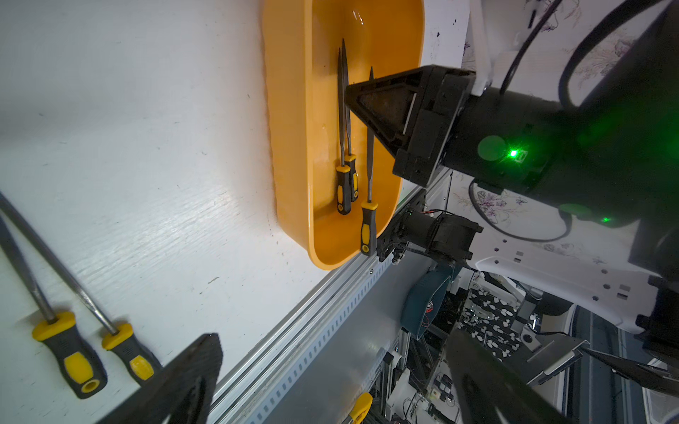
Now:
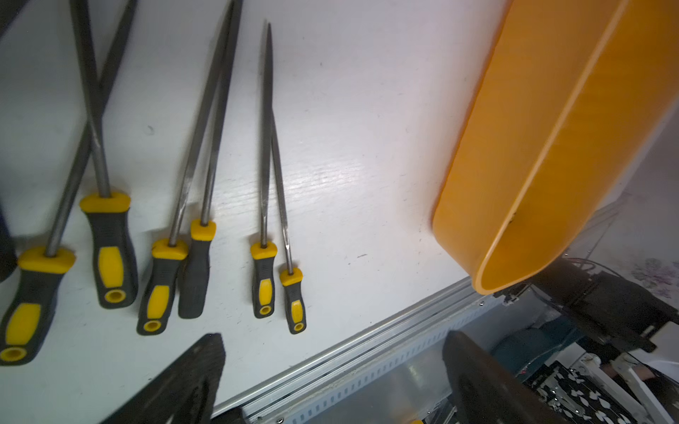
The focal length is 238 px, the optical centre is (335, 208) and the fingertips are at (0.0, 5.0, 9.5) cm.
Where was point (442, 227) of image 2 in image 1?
[285, 224]
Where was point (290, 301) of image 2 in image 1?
[127, 361]
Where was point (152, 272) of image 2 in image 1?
out of view
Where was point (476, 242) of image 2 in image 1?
[303, 230]
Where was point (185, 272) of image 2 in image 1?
out of view
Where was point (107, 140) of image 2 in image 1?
out of view
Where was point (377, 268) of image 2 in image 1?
[240, 284]
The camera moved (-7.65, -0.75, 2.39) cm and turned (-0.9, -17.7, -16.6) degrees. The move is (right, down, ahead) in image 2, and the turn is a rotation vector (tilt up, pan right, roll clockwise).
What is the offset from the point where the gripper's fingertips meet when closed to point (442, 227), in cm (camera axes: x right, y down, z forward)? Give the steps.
Match in image 1: (285, 224)
Lens distortion: small
With the camera's turn undone = (285, 224) rotated by (0.9, 17.7, 16.6) degrees = (356, 216)
Shift in x = 356 - 442 = -86 px
Pixels from centre = 356 - 335 = 21 px
Depth = (focal length * move right - pixels from centre * move ahead) / shift = (238 * (-7.65) - 21 * 2.39) / (-86) = (-1820.7 - 50.19) / (-86) = -1870.89 / (-86) = 21.8 cm
Right of the camera = (x - centre x) * depth / focal length = (442 - 335) * 21.8 / 238 = 9.8 cm
Down from the camera = (y - centre y) * depth / focal length = (227 - 208) * 21.8 / 238 = 1.7 cm
Offset = (right, down, depth) - fingertips = (9.8, 1.7, 21.8) - (0.0, 5.0, 9.5) = (9.8, -3.3, 12.3) cm
Between the fingers? no
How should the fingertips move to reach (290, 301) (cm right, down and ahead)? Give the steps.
Match in image 1: (127, 361)
Lens distortion: small
With the camera's turn undone = (127, 361) rotated by (0.9, 17.7, 16.6) degrees = (207, 284)
Shift in x = 207 - 290 = -83 px
Pixels from centre = 207 - 335 = -128 px
Depth = (focal length * move right - pixels from centre * move ahead) / shift = (238 * (-7.65) - (-128) * 2.39) / (-83) = (-1820.7 - (-305.92)) / (-83) = -1514.78 / (-83) = 18.3 cm
Right of the camera ~ -3.5 cm
Down from the camera ~ 6.7 cm
Offset = (right, down, depth) - fingertips = (-3.5, 6.7, 18.3) - (0.0, 5.0, 9.5) = (-3.5, 1.7, 8.8) cm
Between the fingers? no
